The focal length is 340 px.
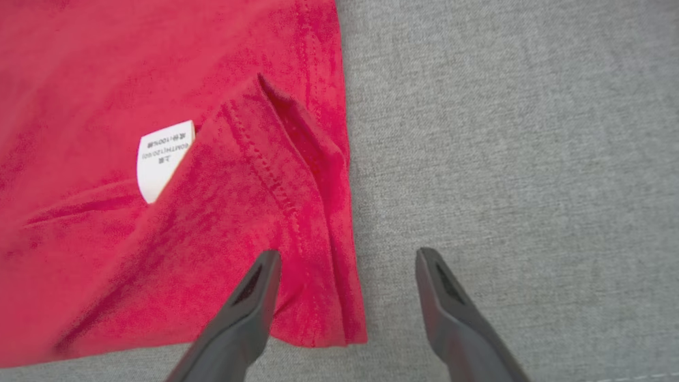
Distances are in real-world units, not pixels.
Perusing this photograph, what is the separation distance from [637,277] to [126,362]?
208 mm

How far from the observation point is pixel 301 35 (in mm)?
143

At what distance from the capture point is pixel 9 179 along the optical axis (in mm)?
166

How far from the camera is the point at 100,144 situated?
15.6cm

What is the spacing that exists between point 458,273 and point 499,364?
6.1 cm

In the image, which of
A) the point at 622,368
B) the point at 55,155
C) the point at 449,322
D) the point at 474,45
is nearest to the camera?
the point at 449,322

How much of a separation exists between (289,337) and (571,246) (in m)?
0.106

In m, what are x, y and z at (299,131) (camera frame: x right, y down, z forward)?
(-0.015, -0.022, 0.125)

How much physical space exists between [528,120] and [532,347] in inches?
3.18

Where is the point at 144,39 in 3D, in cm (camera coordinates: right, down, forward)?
(-9.4, -7.3, 16.3)

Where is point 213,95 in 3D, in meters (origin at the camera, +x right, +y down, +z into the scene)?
(-0.054, -0.041, 0.145)

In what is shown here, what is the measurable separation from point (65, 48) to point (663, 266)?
0.903ft

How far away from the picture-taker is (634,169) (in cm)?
11.2

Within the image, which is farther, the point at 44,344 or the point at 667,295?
the point at 44,344

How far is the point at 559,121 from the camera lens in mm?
121

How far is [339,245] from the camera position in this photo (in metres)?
0.123

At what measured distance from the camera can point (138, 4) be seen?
0.169 meters

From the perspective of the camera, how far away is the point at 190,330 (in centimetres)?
13.1

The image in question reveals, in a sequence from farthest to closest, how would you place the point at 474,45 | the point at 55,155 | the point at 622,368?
the point at 55,155
the point at 474,45
the point at 622,368

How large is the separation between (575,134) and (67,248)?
214 millimetres

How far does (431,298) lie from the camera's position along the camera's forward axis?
0.086 metres

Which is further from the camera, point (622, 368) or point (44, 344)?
point (44, 344)

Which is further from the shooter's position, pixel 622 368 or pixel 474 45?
pixel 474 45
